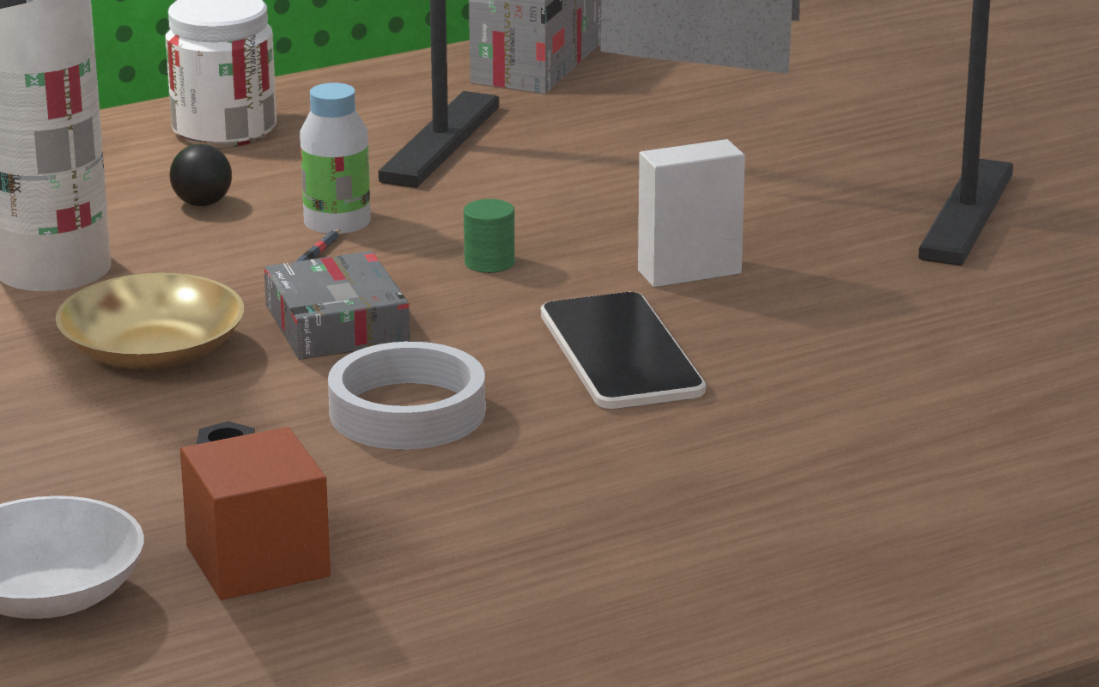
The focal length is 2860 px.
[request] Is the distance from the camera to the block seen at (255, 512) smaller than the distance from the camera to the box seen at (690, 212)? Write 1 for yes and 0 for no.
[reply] 1
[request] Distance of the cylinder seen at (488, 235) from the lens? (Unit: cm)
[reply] Approx. 186 centimetres
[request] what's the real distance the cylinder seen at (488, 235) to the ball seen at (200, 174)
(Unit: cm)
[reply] Approx. 22 centimetres
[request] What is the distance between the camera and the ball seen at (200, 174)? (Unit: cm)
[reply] Approx. 195 centimetres
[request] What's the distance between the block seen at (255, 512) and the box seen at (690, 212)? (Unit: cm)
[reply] Approx. 46 centimetres
